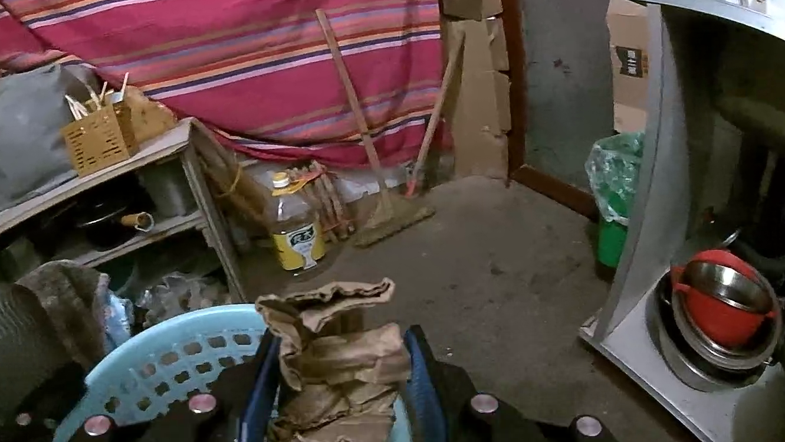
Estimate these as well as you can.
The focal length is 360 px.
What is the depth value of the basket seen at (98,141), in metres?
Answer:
The depth is 0.661 metres.
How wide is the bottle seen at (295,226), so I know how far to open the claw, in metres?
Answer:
About 0.143 metres, judging by the image.
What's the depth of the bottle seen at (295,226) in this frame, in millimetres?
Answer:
Looks like 1074 millimetres.
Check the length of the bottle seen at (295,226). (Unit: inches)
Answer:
It comes to about 12.0 inches.
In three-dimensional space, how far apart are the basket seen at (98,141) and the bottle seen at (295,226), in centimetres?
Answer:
About 60.9 centimetres.
